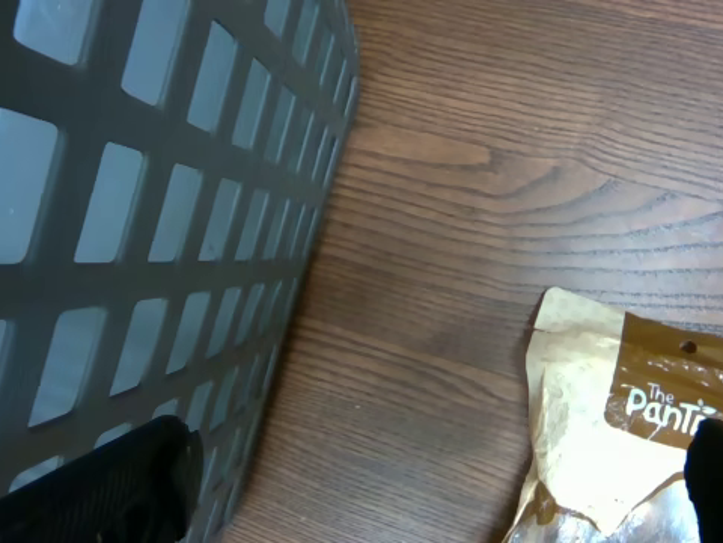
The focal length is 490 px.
I need to line up with the packet near x=631, y=377. How far sideways in centimeters? Return JSON. Use signs: + is right. -> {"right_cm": 10.1}
To reach the grey plastic basket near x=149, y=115, how far do I go left or right, up or down, forward or back in centimeters? Return JSON. Use signs: + is right and up and forward. -> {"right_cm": -6.9, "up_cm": 5.4, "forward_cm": 5.6}
